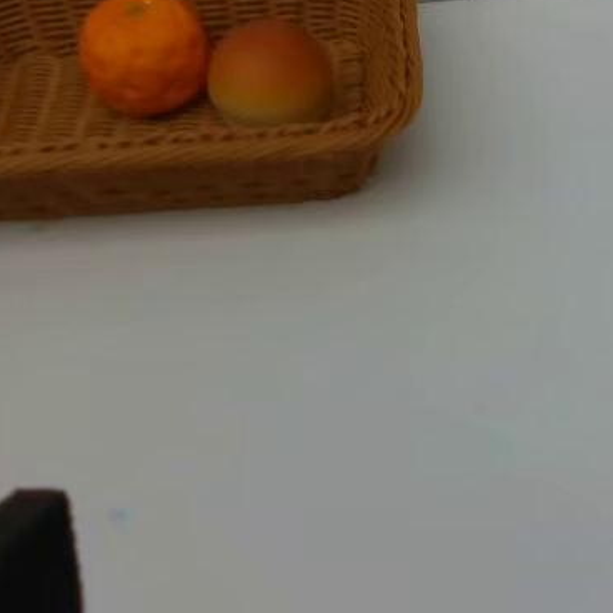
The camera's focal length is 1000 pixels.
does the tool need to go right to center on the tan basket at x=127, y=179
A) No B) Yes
A
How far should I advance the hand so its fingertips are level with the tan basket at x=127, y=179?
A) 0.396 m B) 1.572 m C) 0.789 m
A
